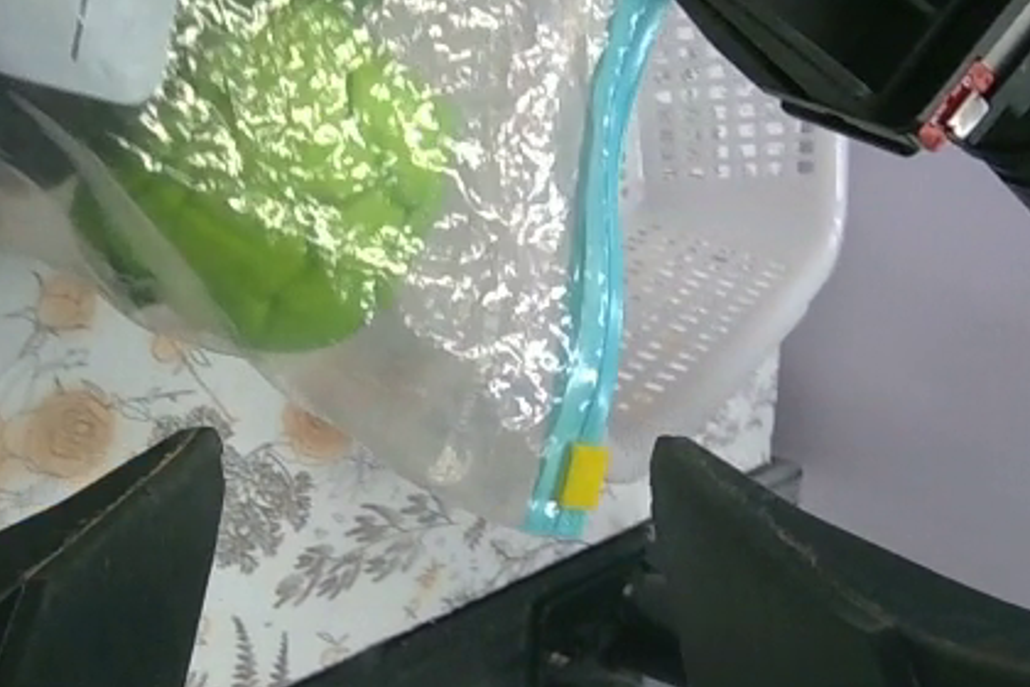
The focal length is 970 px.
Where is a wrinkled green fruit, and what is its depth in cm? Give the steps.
Pixel: (283, 163)
Endpoints: (209, 49), (391, 293)
Span in pixels = √((391 - 209)² + (293 - 49)²) = 304 px
Real span ≈ 5.4 cm
Distance from the camera = focal length × real span / span in pixels = 970 × 5.4 / 304 = 17.2 cm
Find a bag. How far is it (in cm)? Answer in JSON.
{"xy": [224, 28], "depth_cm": 15.5}
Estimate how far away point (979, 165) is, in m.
0.695
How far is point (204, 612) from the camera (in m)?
0.337
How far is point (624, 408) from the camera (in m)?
0.394
